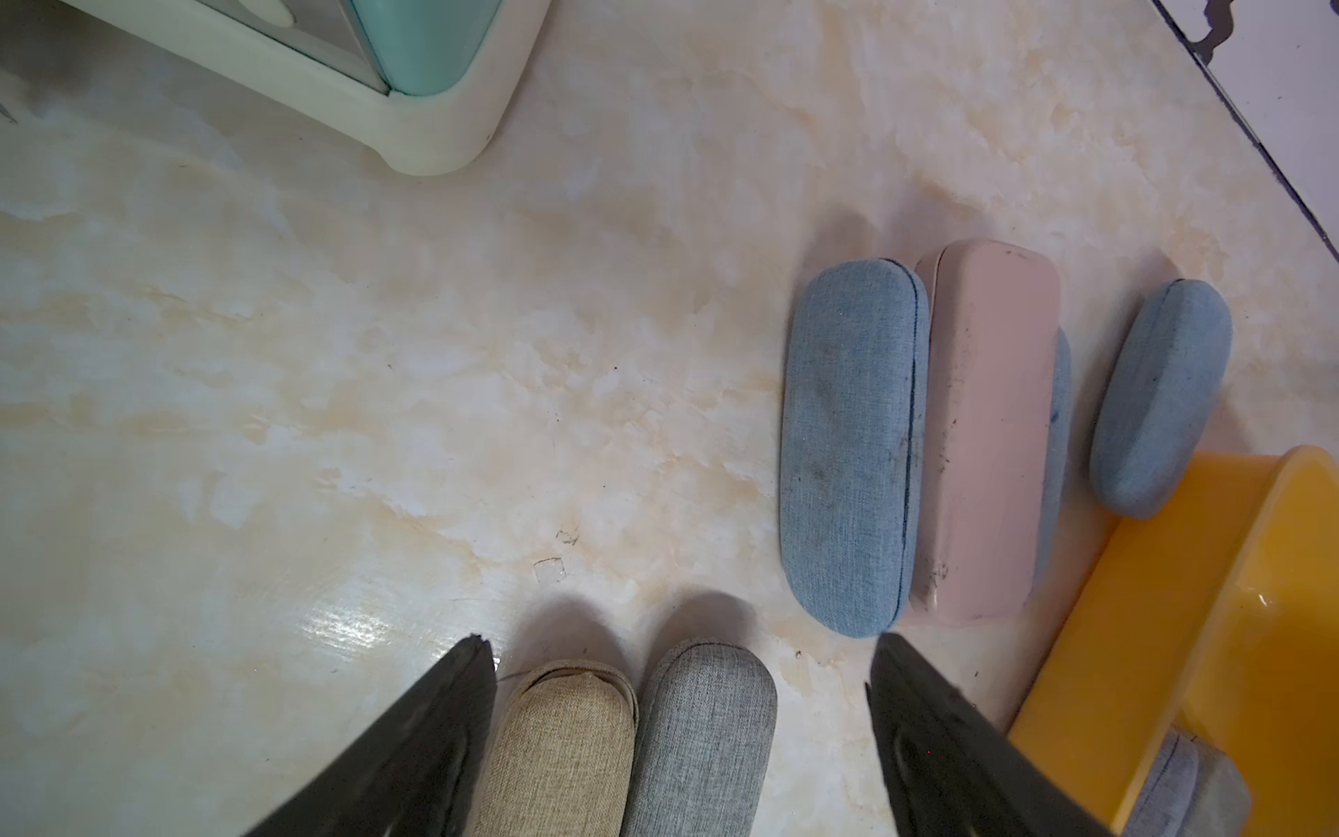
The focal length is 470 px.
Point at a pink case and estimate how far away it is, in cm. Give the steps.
Location: (990, 428)
Edge pixels: (988, 618), (1000, 242)
Span in pixels = √((1000 − 988)² + (618 − 242)²) = 376 px
Actual span ≈ 15.6 cm
Depth = focal length × actual span / span in pixels = 470 × 15.6 / 376 = 19.5 cm
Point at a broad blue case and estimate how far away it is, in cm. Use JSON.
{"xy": [850, 449], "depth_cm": 19.6}
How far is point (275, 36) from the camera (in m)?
0.129
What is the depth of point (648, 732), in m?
0.198
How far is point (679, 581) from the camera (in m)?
0.224
